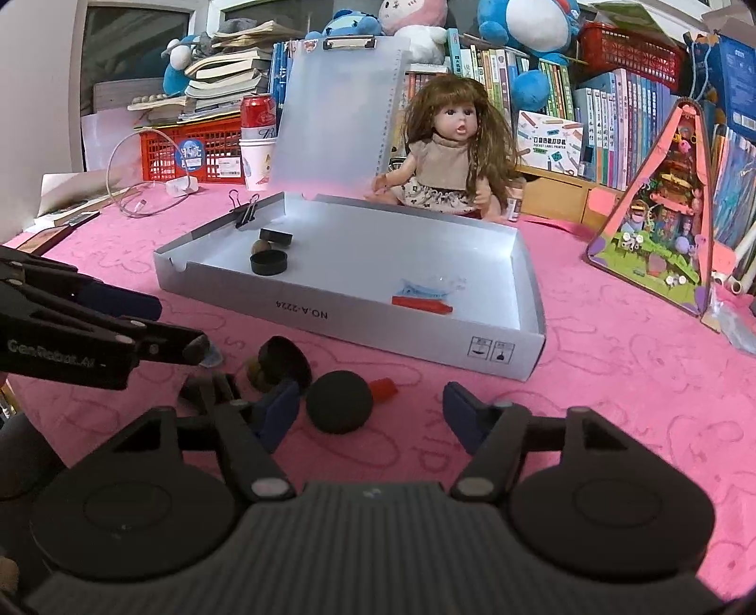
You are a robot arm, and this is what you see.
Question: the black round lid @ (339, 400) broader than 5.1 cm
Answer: nope

